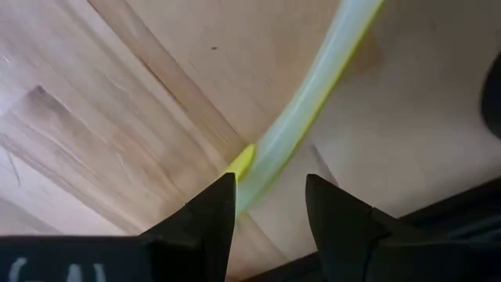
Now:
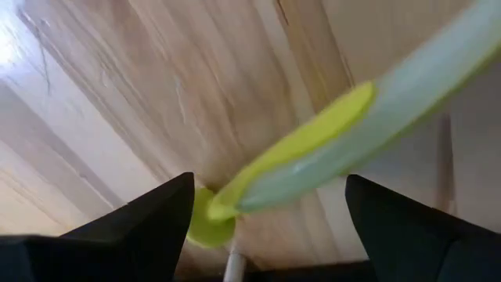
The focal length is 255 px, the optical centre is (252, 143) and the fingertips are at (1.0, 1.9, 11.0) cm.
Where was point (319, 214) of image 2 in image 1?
[258, 230]
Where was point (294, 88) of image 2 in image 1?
[206, 149]
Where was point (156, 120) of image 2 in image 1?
[110, 186]
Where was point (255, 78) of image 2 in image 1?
[178, 147]
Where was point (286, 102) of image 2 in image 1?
[204, 158]
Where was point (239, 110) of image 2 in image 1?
[173, 170]
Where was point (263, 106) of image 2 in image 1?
[189, 164]
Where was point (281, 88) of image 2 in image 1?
[198, 151]
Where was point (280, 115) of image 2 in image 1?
[202, 168]
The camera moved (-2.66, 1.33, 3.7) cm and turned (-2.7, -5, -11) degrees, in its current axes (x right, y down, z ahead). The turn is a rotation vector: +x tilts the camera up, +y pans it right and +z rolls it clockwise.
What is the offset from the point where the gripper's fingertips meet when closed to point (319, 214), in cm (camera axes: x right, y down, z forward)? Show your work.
Match in image 1: (258, 230)
Lens distortion: small
With the camera's turn undone = (258, 230) rotated by (2.7, 5, 11) degrees = (265, 219)
Disparity in x = 265 - 319 = -54 px
Pixels from centre = 265 - 252 = 13 px
Depth = (focal length * move right - pixels from centre * move ahead) / disparity = (255 * (-2.66) - 13 * 3.7) / (-54) = (-678.3 - 48.1) / (-54) = -726.4 / (-54) = 13.5 cm
Right of the camera = (x - centre x) * depth / focal length = (319 - 252) * 13.5 / 255 = 3.5 cm
Down from the camera = (y - centre y) * depth / focal length = (214 - 143) * 13.5 / 255 = 3.8 cm
Offset = (right, down, depth) - fingertips = (3.5, 3.8, 13.5) - (1.0, 1.9, 11.0) = (2.5, 1.9, 2.5) cm
Between the fingers? no
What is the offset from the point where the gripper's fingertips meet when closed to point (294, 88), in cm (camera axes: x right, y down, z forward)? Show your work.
Match in image 1: (206, 149)
Lens distortion: small
With the camera's turn undone = (206, 149) rotated by (2.7, 5, 11) degrees = (229, 130)
Disparity in x = 229 - 294 = -65 px
Pixels from centre = 229 - 252 = -23 px
Depth = (focal length * move right - pixels from centre * move ahead) / disparity = (255 * (-2.66) - (-23) * 3.7) / (-65) = (-678.3 - (-85.1)) / (-65) = -593.2 / (-65) = 9.1 cm
Right of the camera = (x - centre x) * depth / focal length = (294 - 252) * 9.1 / 255 = 1.5 cm
Down from the camera = (y - centre y) * depth / focal length = (88 - 143) * 9.1 / 255 = -2.0 cm
Offset = (right, down, depth) - fingertips = (1.5, -2.0, 9.1) - (1.0, 1.9, 11.0) = (0.5, -3.9, -1.9) cm
Between the fingers? no
